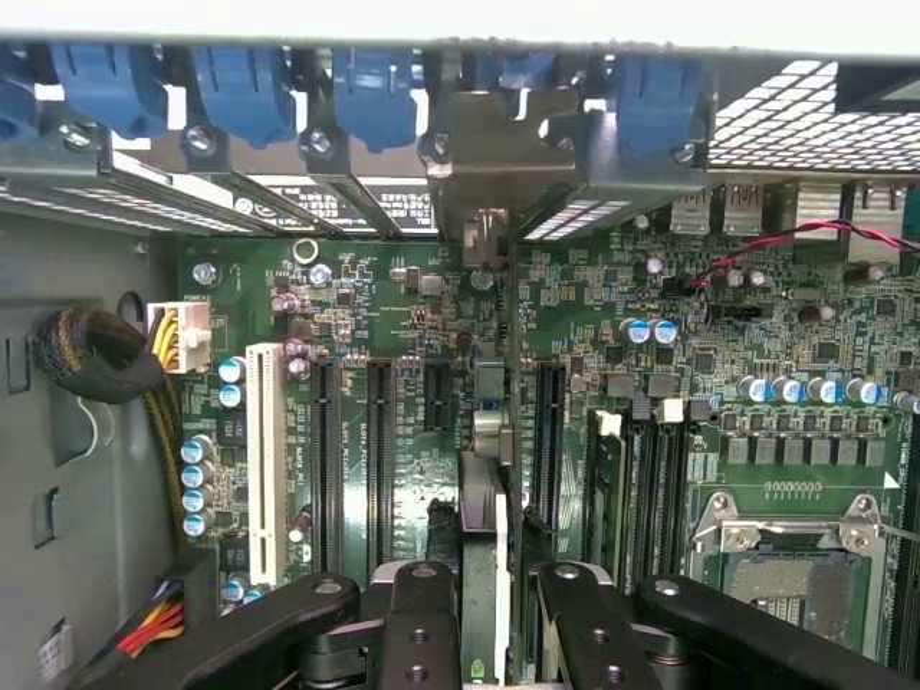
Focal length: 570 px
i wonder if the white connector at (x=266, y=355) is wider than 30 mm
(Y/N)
N
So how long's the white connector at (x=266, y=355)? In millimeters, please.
87 mm
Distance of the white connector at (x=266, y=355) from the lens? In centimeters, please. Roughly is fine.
20 cm
